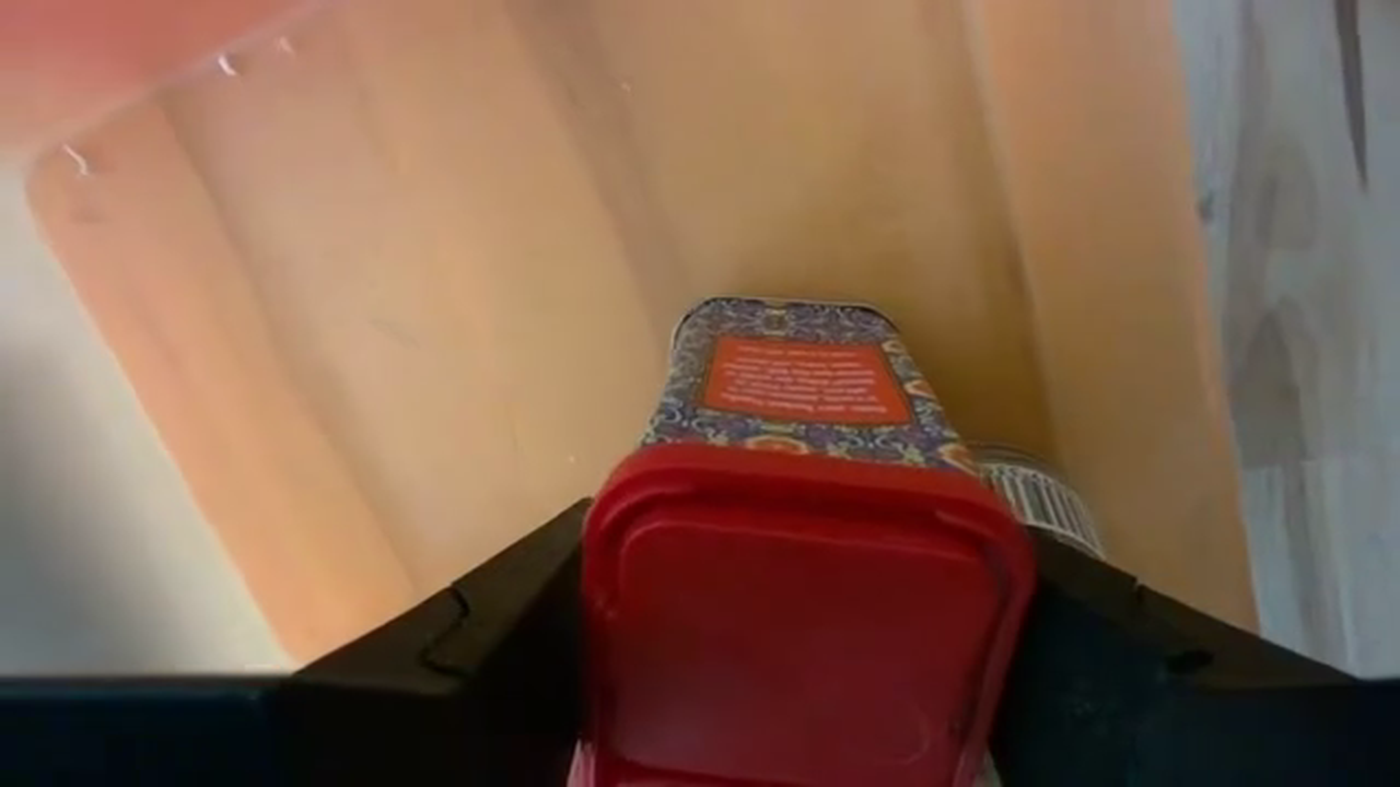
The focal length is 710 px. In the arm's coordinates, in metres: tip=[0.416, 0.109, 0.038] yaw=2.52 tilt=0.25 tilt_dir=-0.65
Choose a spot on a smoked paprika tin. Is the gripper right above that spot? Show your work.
Smoked paprika tin: at (810, 571)
Going straight down, the gripper lands at: (771, 523)
Offset right in the picture: about 0.009 m
Offset up in the picture: about 0.016 m (measured in the arm's xy plane; from this camera angle, the point appears below the landing spot)
Picture right, in the arm's axes = (cos(yaw), sin(yaw)) = (cos(2.52), sin(2.52)) = (-0.813, 0.582)
Picture up, in the arm's axes = (-sin(yaw), cos(yaw)) = (-0.582, -0.813)
Move = offset right * picture right + offset up * picture up = 0.009 * (-0.813, 0.582) + 0.016 * (-0.582, -0.813) = (-0.017, -0.008) m
Target = tip + move = (0.416, 0.109) + (-0.017, -0.008) = (0.399, 0.101) m
Length of the move = sqrt((-0.017)^2 + (-0.008)^2) = 0.019 m
Lined up (within 0.02 m)? 0.019 < 0.02, so yes
